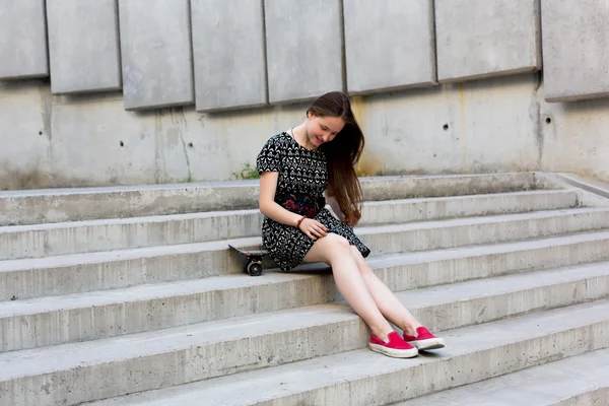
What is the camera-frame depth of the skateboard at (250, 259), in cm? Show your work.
Edge pixels: (228, 246), (267, 252)
Actual span across the view ≈ 20.0 cm
Apparent span = sqrt((267 - 228)^2 + (252 - 246)^2) = 39 px
Focal length ≈ 760 px
Depth = focal length * actual span / apparent span = 760 * 20.0 / 39 = 389.7 cm
